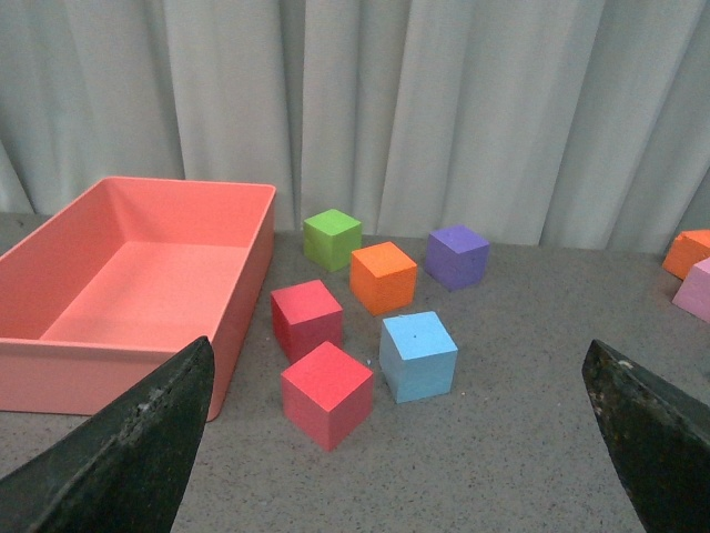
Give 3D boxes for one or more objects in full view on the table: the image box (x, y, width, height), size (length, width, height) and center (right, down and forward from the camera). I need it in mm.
pink cube: [282, 342, 92, 109], [62, 59, 59], [-25, 121, 399] mm
light blue cube: [379, 311, 79, 92], [61, 56, 64], [59, 95, 444] mm

